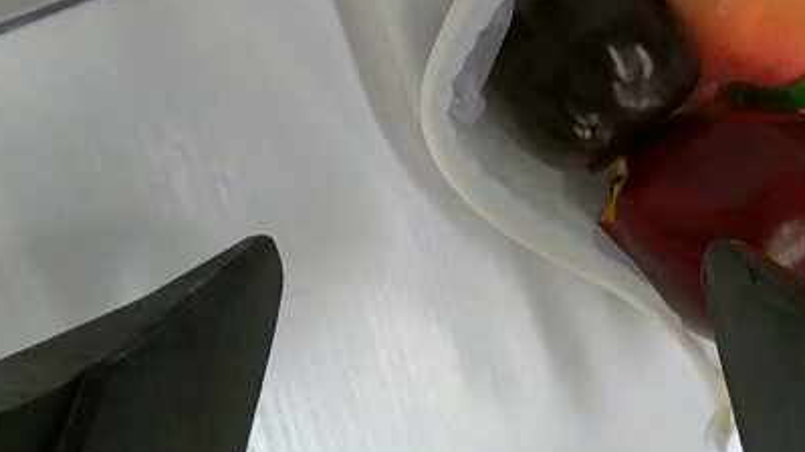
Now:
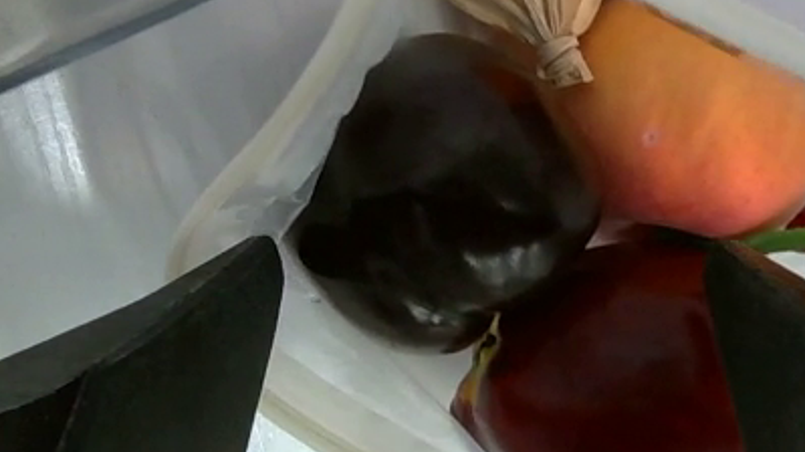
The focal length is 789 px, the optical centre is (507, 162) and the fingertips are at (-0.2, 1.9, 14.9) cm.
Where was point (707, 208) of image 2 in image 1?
[768, 58]
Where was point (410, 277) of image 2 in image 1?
[572, 101]
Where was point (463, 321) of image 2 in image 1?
[610, 134]
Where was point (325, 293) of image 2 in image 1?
[508, 121]
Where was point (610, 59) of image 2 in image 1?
out of view
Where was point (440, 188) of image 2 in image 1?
[593, 39]
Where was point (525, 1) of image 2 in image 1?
out of view
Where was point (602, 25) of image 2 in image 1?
out of view
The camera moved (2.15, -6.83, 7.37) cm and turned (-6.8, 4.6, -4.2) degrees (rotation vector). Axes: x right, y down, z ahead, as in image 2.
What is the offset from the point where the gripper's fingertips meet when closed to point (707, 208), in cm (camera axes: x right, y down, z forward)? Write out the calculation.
In image 1: (768, 58)
Lens distortion: small
Without the rotation = (768, 58) rotated by (6.8, -4.6, 4.2) degrees = (714, -18)
Parallax in y = -18 - 208 = -226 px
Pixels from centre = -18 - 162 = -180 px
Depth = (focal length * move down - pixels from centre * move ahead) / parallax = (789 * (-6.83) - (-180) * 7.37) / (-226) = (-5388.87 - (-1326.6)) / (-226) = -4062.27 / (-226) = 18.0 cm
Right of the camera = (x - centre x) * depth / focal length = (707 - 507) * 18.0 / 789 = 4.6 cm
Down from the camera = (y - centre y) * depth / focal length = (208 - 162) * 18.0 / 789 = 1.0 cm
From the fingertips = (right, down, depth) - fingertips = (4.6, 1.0, 18.0) - (-0.2, 1.9, 14.9) = (4.8, -0.9, 3.1) cm
Between the fingers? no
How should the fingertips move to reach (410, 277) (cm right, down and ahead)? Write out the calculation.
In image 1: (572, 101)
Lens distortion: small
Without the rotation = (572, 101) rotated by (6.8, -4.6, 4.2) degrees = (517, 9)
Parallax in y = 9 - 277 = -268 px
Pixels from centre = 9 - 162 = -153 px
Depth = (focal length * move down - pixels from centre * move ahead) / parallax = (789 * (-6.83) - (-153) * 7.37) / (-268) = (-5388.87 - (-1127.61)) / (-268) = -4261.26 / (-268) = 15.9 cm
Right of the camera = (x - centre x) * depth / focal length = (410 - 507) * 15.9 / 789 = -2.0 cm
Down from the camera = (y - centre y) * depth / focal length = (277 - 162) * 15.9 / 789 = 2.3 cm
From the fingertips = (right, down, depth) - fingertips = (-2.0, 2.3, 15.9) - (-0.2, 1.9, 14.9) = (-1.8, 0.4, 1.0) cm
Between the fingers? maybe
